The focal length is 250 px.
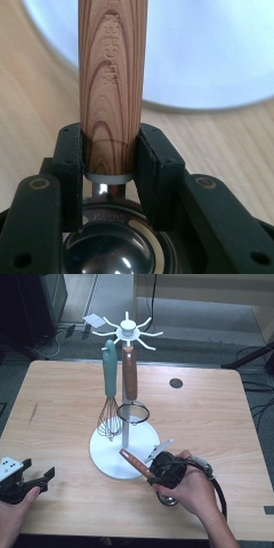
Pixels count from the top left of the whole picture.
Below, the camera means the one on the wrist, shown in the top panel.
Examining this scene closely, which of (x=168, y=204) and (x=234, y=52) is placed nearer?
(x=168, y=204)

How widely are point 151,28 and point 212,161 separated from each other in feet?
0.264

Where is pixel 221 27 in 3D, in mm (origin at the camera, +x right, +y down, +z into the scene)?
(44, -59, 144)

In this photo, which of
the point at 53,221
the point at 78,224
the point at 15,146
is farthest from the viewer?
the point at 15,146

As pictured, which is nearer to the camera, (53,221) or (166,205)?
(53,221)

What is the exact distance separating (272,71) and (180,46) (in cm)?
5.0

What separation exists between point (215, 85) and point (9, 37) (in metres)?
0.118

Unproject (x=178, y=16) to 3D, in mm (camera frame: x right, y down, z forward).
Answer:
(22, -65, 141)

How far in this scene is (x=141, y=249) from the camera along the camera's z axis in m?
0.086

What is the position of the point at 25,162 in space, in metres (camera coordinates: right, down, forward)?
(-0.062, 0.015, 0.132)

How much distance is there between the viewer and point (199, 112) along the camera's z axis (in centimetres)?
14.8

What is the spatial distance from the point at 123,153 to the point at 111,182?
0.038 feet

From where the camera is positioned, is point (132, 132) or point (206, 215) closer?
point (206, 215)

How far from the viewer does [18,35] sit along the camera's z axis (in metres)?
0.136

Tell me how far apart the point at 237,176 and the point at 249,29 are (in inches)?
3.15

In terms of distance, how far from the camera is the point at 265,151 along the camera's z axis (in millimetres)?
153

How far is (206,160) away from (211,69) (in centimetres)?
4.9

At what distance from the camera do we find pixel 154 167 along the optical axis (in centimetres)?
7.9

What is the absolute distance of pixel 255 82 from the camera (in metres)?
0.144

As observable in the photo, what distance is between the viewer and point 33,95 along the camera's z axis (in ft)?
0.442

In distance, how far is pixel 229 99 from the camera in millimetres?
140

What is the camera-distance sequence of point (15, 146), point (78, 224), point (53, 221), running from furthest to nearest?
point (15, 146)
point (78, 224)
point (53, 221)

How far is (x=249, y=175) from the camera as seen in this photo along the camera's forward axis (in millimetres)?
150
